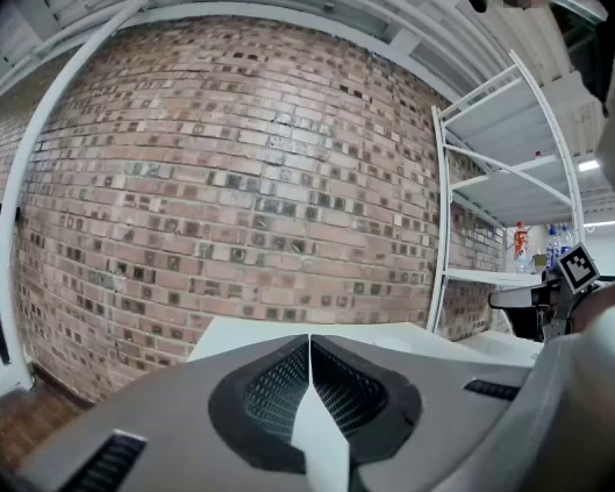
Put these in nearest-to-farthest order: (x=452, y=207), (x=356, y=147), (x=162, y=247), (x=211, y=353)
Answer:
(x=211, y=353), (x=162, y=247), (x=356, y=147), (x=452, y=207)

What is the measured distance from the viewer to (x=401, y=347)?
0.471m

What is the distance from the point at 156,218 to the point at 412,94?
1.477 metres

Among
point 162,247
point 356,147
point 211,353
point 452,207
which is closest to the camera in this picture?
point 211,353

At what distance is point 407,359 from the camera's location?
0.218ft

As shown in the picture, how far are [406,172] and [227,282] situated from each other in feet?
2.920

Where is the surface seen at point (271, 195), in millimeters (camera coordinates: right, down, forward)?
(-124, -171, 582)

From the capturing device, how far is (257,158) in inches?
22.52

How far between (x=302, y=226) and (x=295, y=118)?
446 mm

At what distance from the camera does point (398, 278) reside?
2.304 ft

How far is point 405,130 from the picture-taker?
74.6cm

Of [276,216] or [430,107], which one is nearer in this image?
[276,216]

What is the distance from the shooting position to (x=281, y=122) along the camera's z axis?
23.44 inches

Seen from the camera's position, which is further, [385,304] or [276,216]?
[385,304]

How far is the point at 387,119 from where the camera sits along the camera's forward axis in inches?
28.35

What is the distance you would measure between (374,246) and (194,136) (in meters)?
0.808

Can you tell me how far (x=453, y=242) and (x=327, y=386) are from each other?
3.603ft

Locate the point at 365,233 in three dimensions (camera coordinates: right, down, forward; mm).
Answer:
(228, -50, 665)

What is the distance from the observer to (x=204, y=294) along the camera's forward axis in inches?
20.58

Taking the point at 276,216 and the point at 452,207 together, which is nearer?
the point at 276,216

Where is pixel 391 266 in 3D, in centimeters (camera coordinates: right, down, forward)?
(35.2, 9.0, 69.4)

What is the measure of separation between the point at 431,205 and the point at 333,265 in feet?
2.045

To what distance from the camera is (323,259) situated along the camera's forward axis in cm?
62.1
